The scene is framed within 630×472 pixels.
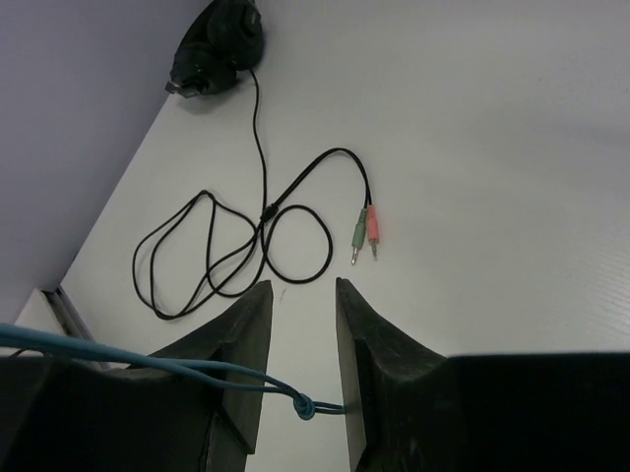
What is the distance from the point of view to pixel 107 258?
0.56m

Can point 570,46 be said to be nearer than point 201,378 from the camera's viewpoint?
No

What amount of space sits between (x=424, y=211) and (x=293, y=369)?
161 mm

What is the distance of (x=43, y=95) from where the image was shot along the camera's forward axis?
579mm

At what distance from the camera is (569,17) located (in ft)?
0.93

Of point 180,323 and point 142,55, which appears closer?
point 180,323

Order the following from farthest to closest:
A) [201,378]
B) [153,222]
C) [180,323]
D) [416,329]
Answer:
[153,222] → [180,323] → [416,329] → [201,378]

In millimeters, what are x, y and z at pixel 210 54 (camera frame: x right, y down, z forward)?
(-130, -225, 470)

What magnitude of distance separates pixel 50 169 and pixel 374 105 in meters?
0.54

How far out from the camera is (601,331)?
0.21 meters

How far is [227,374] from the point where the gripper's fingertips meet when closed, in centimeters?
7.3

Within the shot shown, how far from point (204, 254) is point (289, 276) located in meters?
0.13

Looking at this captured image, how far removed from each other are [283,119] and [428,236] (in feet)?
0.76

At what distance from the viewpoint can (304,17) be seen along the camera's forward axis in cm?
48.4

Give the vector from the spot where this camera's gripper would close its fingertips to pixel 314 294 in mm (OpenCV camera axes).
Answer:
(3, 27, 177)

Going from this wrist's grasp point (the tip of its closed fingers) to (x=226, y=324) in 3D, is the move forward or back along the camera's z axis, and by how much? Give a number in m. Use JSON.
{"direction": "back", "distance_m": 0.051}

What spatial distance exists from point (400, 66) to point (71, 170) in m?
0.56

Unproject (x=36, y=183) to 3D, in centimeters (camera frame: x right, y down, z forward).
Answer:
(-44.3, -8.9, 60.9)

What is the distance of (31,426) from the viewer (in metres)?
0.03

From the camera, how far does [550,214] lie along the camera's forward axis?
0.24m

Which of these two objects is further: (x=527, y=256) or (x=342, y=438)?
(x=342, y=438)

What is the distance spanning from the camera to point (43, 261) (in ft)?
2.13

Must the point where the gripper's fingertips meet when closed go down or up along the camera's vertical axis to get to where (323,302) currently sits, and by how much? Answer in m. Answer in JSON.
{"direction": "down", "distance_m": 0.032}

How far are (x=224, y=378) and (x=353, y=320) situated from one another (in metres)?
0.04

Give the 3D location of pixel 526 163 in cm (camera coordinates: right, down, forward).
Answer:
(14.2, -5.1, 26.3)

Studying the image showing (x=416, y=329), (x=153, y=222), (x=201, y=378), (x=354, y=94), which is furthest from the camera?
(x=153, y=222)

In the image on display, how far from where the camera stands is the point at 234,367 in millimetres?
83
